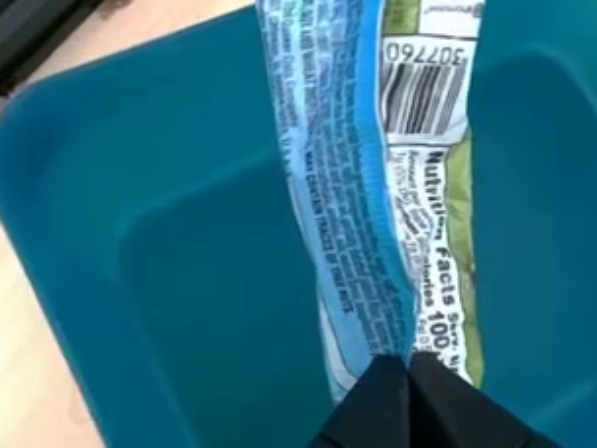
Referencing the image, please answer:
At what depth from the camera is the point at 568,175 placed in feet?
0.638

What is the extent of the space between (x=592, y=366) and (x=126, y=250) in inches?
5.44

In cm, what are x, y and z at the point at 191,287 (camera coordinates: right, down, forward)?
(-2.9, 1.8, 17.7)

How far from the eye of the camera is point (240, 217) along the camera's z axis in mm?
184

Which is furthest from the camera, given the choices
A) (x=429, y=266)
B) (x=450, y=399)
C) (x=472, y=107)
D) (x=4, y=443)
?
(x=472, y=107)

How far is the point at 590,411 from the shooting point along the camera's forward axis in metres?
0.176

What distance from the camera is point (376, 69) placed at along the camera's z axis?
0.099 metres

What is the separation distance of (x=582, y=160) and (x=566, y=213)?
19mm

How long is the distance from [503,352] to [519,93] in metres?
0.083

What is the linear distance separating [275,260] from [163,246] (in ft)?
0.103

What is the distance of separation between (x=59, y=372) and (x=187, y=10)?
115 mm

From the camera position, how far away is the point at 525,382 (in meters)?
0.177

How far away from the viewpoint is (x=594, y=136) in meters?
0.199

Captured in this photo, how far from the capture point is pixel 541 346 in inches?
7.11

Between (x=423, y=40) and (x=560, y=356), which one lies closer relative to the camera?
(x=423, y=40)

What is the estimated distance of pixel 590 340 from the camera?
0.597 ft

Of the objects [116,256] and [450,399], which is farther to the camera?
[116,256]

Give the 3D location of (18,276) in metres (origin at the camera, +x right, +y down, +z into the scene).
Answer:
(-0.076, 0.014, 0.177)

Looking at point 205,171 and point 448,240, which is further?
point 205,171

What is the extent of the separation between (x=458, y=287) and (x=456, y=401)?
3.1 centimetres

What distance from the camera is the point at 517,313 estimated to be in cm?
18.3

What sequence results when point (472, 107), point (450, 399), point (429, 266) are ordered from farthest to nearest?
1. point (472, 107)
2. point (429, 266)
3. point (450, 399)

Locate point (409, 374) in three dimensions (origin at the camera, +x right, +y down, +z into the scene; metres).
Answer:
(0.017, 0.023, 0.095)
